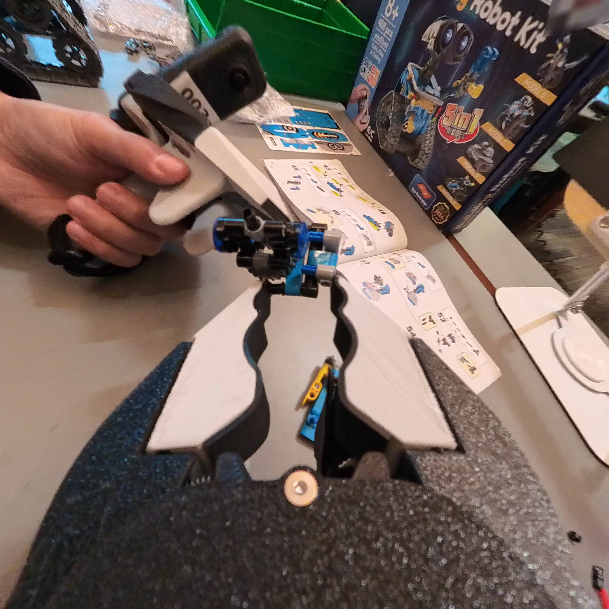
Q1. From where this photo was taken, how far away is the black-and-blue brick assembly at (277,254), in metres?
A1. 0.120m.

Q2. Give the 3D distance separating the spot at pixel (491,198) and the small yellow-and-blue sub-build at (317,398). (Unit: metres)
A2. 0.373m.

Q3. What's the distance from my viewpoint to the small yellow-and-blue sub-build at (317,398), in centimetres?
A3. 21.4cm.

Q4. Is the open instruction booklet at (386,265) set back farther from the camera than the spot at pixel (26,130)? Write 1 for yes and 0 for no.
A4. 1

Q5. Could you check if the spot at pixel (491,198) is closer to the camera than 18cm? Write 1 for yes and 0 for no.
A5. 0

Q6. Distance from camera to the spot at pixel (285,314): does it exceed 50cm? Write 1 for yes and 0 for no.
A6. 0

